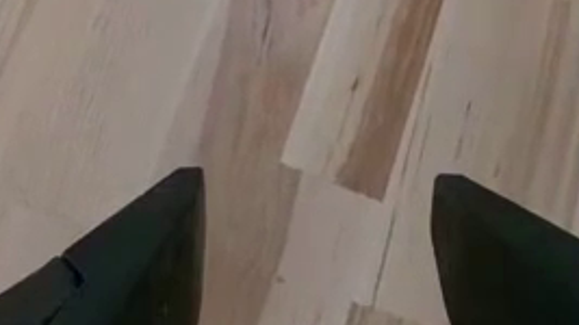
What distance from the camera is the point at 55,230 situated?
258 mm

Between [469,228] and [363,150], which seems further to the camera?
[363,150]

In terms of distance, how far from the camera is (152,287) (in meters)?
0.080

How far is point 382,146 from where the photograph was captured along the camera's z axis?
286 mm

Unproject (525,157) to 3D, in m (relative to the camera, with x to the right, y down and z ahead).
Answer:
(0.099, -0.003, 0.298)

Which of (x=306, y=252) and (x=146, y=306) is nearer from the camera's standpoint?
(x=146, y=306)

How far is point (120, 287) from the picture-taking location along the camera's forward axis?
0.236 ft

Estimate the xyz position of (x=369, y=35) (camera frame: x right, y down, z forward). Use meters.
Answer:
(0.033, -0.053, 0.290)

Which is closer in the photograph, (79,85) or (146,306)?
(146,306)

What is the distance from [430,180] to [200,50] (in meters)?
0.106

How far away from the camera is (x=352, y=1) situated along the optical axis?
29.0 centimetres

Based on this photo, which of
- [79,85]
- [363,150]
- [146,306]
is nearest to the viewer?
[146,306]

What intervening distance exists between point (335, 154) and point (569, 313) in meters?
0.214

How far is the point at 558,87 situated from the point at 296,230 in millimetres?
131

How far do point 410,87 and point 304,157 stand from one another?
0.054 meters

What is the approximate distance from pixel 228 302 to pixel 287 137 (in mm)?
66

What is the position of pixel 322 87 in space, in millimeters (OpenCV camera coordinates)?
(13, -31, 284)

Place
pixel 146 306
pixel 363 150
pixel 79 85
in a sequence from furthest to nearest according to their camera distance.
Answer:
pixel 363 150 > pixel 79 85 > pixel 146 306

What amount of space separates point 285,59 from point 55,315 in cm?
22.4

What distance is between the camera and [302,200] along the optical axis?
0.910 feet

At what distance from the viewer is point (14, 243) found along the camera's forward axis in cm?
25.4

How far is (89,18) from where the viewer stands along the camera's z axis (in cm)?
26.7

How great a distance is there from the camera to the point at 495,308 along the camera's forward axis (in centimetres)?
8.5
